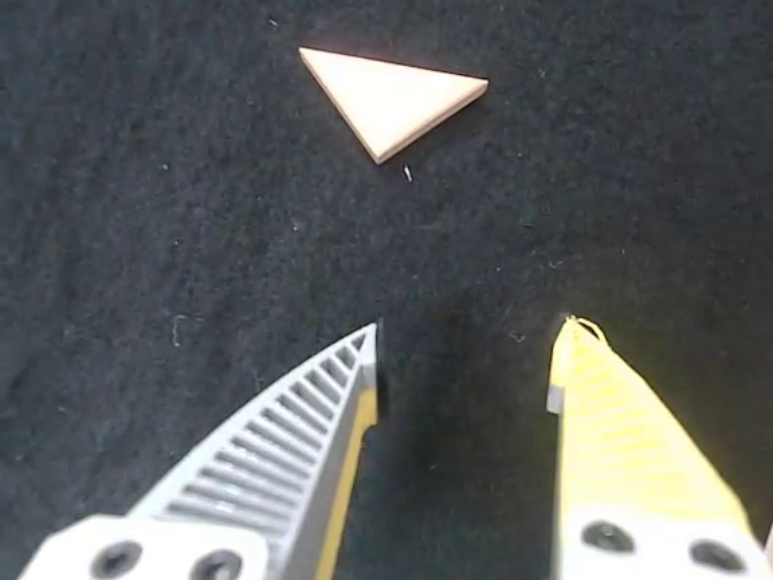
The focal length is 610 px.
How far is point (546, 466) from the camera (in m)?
0.150
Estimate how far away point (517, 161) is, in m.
0.162
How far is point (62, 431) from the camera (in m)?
0.149
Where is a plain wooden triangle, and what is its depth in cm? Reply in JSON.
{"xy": [389, 97], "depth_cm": 15.5}
